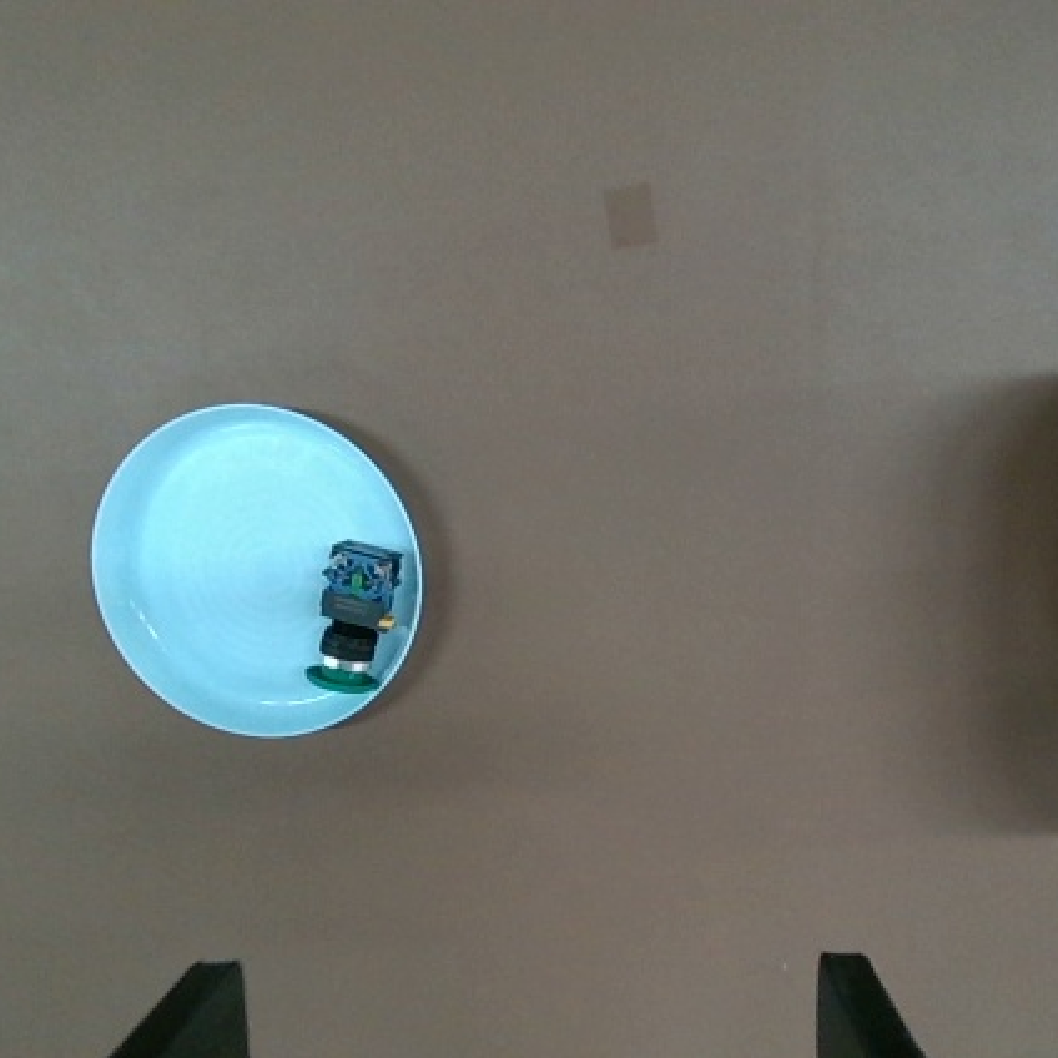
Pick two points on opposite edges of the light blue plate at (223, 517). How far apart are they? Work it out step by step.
True size ≈ 18.5 cm
Edges: (257, 405), (257, 734)
Apparent size = 734 - 405 = 329 px
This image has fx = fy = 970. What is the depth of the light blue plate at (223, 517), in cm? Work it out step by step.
Depth = focal length × true size / apparent size = 970 × 18.5 / 329 = 54.5 cm
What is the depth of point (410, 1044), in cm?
60.6
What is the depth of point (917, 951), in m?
0.570
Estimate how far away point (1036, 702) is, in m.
0.533
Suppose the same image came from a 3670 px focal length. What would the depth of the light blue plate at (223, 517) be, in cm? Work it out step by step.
Depth = focal length × true size / apparent size = 3670 × 18.5 / 329 = 206.4 cm
